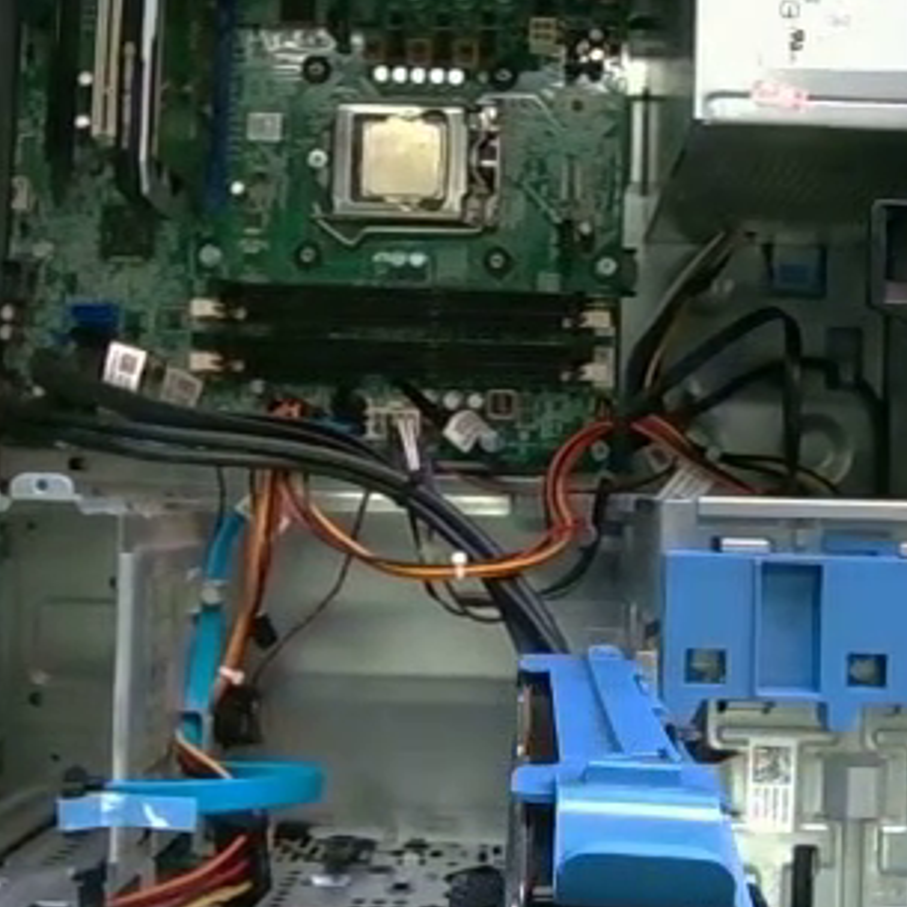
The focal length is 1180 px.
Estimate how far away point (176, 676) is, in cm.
38.4
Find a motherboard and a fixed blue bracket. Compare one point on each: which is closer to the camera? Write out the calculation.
Motherboard: pixel (325, 111), depth ≈ 46.5 cm
Fixed blue bracket: pixel (843, 637), depth ≈ 30.8 cm
Depths: 30.8 < 46.5
Closer: fixed blue bracket
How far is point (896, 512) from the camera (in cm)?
31.2
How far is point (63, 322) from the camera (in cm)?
45.9
